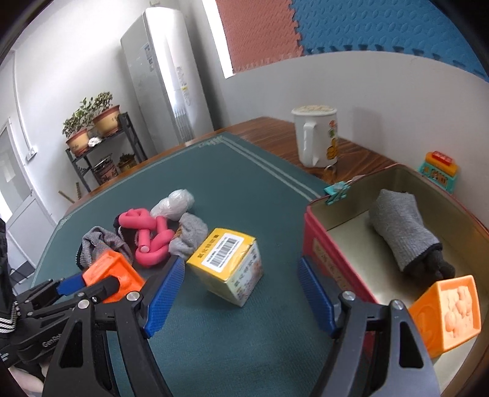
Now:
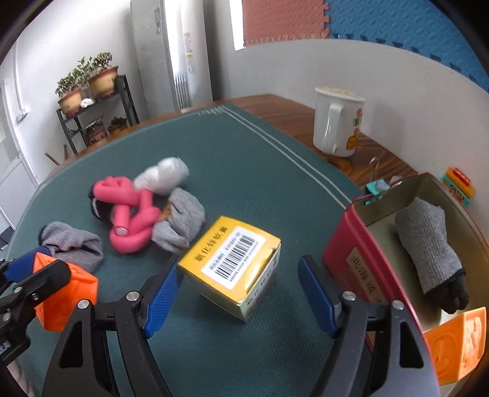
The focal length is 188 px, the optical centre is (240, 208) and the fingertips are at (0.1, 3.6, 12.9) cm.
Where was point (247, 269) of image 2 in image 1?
[231, 259]
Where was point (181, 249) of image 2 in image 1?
[190, 255]
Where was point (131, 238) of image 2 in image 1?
[153, 254]
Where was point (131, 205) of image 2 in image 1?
[151, 229]
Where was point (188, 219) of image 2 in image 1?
[195, 235]
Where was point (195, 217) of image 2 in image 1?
[200, 233]
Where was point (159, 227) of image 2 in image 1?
[173, 242]
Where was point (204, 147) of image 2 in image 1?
[205, 177]
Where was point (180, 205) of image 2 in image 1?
[187, 225]
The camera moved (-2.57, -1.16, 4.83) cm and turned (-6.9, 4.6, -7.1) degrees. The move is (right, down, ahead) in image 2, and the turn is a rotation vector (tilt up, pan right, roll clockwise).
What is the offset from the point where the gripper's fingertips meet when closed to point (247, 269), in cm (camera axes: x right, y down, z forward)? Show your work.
Same point in image 1: (231, 259)
Lens distortion: small
With the camera's turn undone = (231, 259) rotated by (6.9, -4.6, 7.1) degrees = (211, 233)
Shift in x = 211 - 247 = -36 px
Pixels from centre = 211 - 240 = -29 px
Depth = (focal length * move right - pixels from centre * move ahead) / shift = (188 * (-2.57) - (-29) * 4.83) / (-36) = (-483.16 - (-140.07)) / (-36) = -343.09 / (-36) = 9.5 cm
Right of the camera = (x - centre x) * depth / focal length = (247 - 240) * 9.5 / 188 = 0.4 cm
Down from the camera = (y - centre y) * depth / focal length = (269 - 208) * 9.5 / 188 = 3.1 cm
Offset = (right, down, depth) - fingertips = (0.4, 3.1, 9.5) - (0.1, 3.6, 12.9) = (0.3, -0.5, -3.4) cm
Would closing now pinch that exact spot? maybe
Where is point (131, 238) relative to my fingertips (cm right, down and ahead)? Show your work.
Same point in image 1: (153, 254)
Lens distortion: large, but it has little effect on this depth
With the camera's turn undone = (153, 254) rotated by (6.9, -4.6, 7.1) degrees = (132, 220)
Shift in y = 220 - 238 = -18 px
Pixels from centre = 220 - 208 = 12 px
Depth = (focal length * move down - pixels from centre * move ahead) / shift = (188 * (-1.16) - 12 * 4.83) / (-18) = (-218.08 - 57.96) / (-18) = -276.04 / (-18) = 15.3 cm
Right of the camera ~ -10.2 cm
Down from the camera ~ 2.8 cm
Offset = (right, down, depth) - fingertips = (-10.2, 2.8, 15.3) - (0.1, 3.6, 12.9) = (-10.3, -0.8, 2.4) cm
Would closing now pinch that exact spot? no
